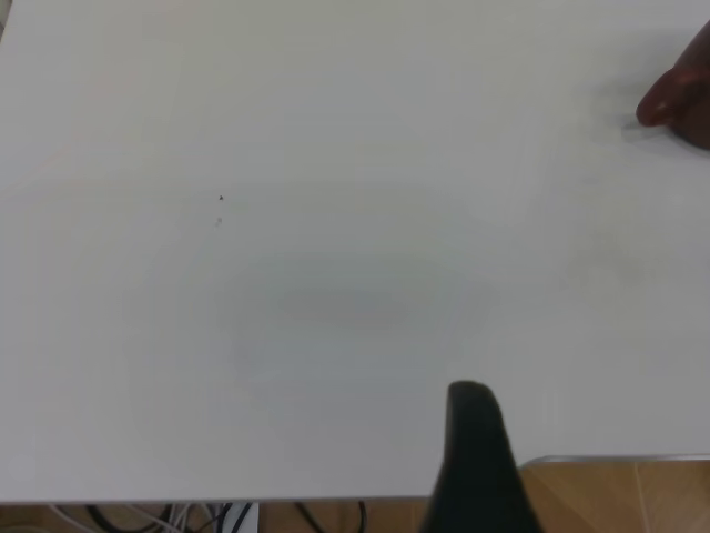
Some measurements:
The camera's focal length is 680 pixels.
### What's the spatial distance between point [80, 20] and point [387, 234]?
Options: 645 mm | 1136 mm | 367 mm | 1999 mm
367 mm

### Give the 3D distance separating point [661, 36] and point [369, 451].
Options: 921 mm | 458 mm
458 mm

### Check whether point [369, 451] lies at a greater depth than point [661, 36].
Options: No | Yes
No

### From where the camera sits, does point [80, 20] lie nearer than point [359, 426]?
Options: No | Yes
No

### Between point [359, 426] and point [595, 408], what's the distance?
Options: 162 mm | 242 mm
162 mm

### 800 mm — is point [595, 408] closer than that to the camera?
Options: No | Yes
Yes

